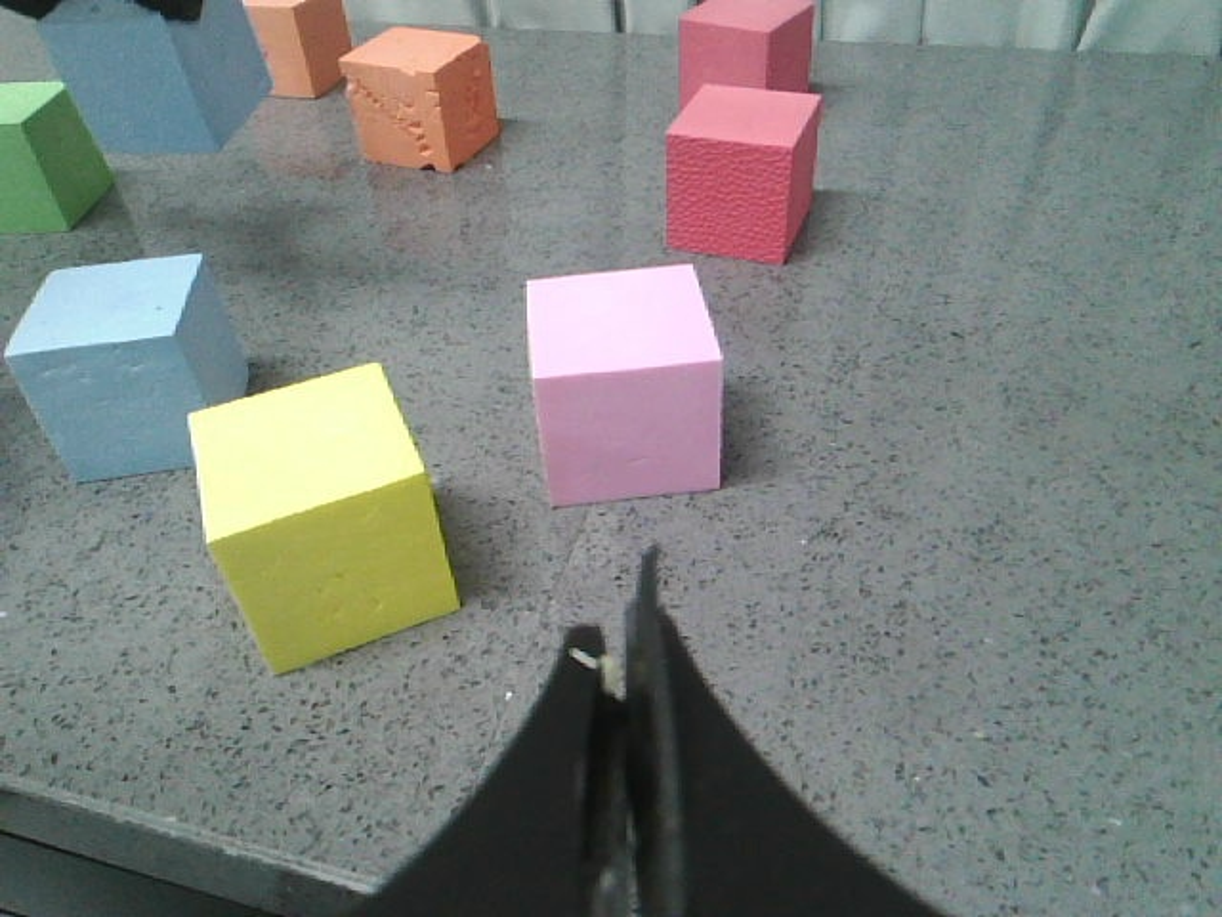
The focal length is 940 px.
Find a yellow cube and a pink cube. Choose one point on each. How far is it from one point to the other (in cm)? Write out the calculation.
Yellow cube: at (316, 491), depth ~ 26.3 cm
Pink cube: at (625, 354), depth ~ 30.6 cm
Gap across the image ~ 9.7 cm
Depth gap = 30.6 - 26.3 = 4.3 cm
Straight-line distance = sqrt(gap across the image**2 + depth gap**2) = sqrt(9.7**2 + 4.3**2) = 10.6 cm
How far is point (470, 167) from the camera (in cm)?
55.6
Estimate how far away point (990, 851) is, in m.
0.24
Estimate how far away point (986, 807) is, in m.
0.25
